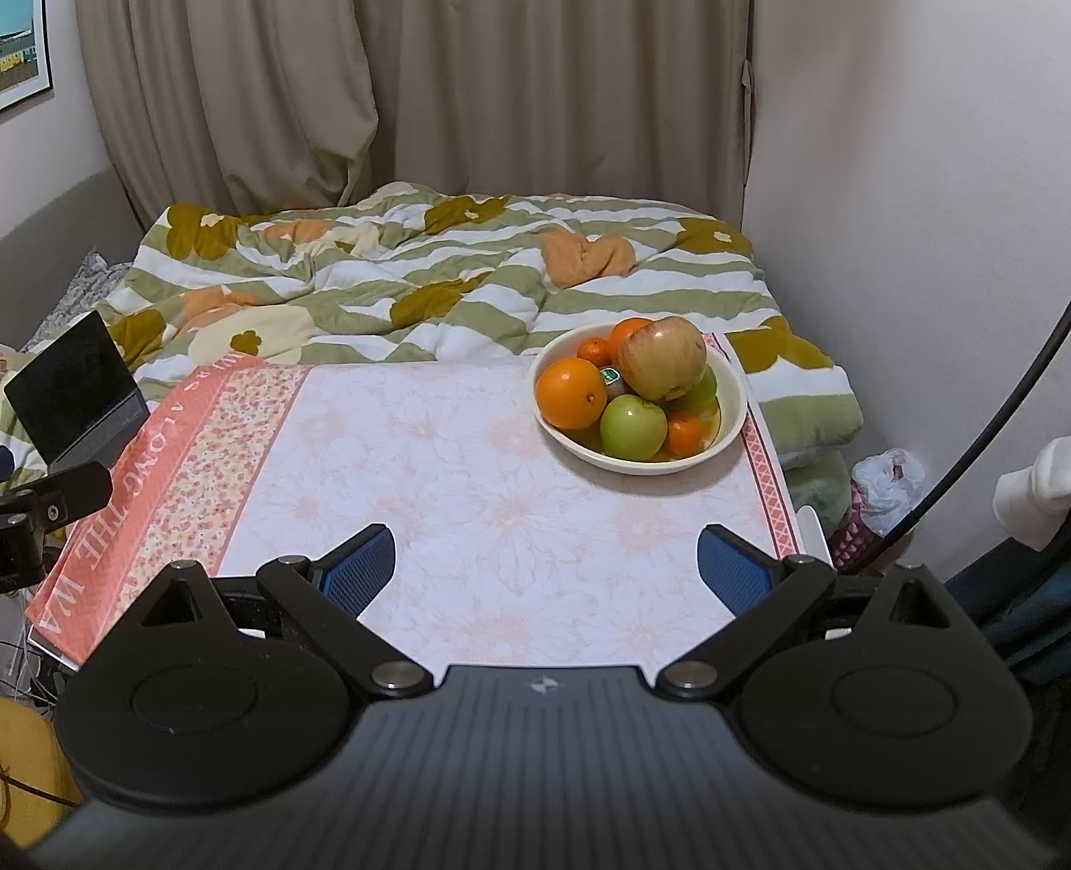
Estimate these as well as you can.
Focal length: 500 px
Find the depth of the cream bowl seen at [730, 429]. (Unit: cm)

41.1cm

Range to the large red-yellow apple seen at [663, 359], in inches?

14.9in

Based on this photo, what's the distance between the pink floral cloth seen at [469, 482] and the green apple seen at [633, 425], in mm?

142mm

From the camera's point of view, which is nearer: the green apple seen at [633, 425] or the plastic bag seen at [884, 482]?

The green apple

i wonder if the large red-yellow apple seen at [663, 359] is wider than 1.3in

Yes

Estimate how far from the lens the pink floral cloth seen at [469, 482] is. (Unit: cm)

41.1cm

